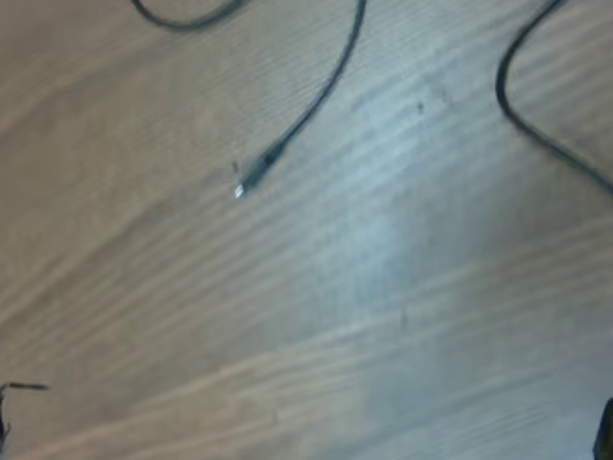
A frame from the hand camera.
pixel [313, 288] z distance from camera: 383 millimeters
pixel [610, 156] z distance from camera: 328 millimeters
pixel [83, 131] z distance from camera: 412 millimeters
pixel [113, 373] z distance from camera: 430 millimeters
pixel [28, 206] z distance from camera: 431 millimeters
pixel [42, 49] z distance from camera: 412 millimeters
